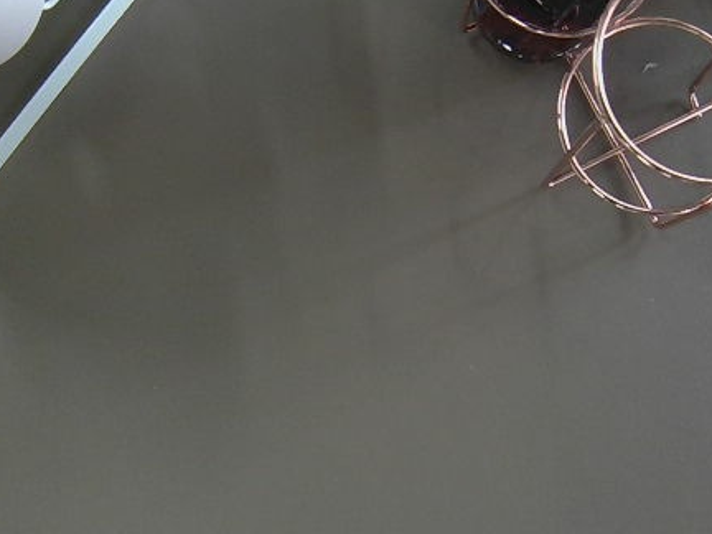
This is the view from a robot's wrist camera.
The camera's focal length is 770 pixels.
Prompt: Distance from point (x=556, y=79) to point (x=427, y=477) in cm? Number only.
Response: 21.2

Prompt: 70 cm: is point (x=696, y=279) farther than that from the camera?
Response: nope

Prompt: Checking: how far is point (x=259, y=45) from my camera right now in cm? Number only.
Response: 40.2

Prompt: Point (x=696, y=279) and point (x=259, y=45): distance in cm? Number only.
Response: 25.2

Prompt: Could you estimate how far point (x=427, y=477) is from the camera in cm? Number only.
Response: 37.4

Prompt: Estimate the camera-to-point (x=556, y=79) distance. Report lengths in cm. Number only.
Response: 39.4

